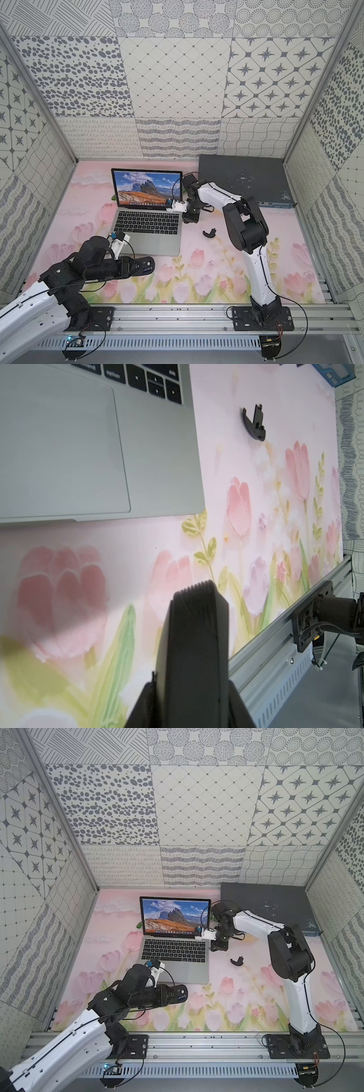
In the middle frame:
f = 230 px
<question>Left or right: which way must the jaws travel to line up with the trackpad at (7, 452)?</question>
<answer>Left</answer>
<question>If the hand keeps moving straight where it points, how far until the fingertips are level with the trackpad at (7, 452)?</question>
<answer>Around 0.079 metres</answer>
